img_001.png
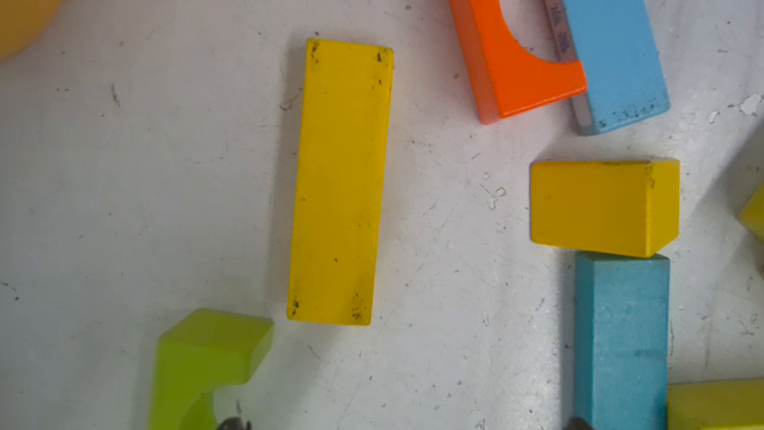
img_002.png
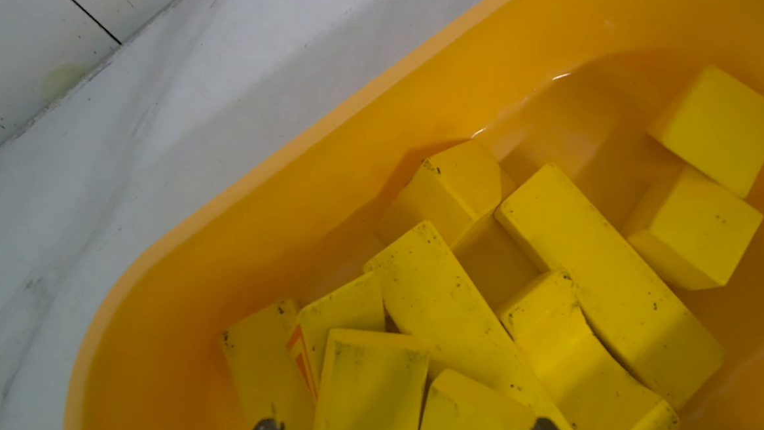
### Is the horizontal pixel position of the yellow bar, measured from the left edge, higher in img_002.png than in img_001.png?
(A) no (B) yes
(B)

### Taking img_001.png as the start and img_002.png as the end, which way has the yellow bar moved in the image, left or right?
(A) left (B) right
(B)

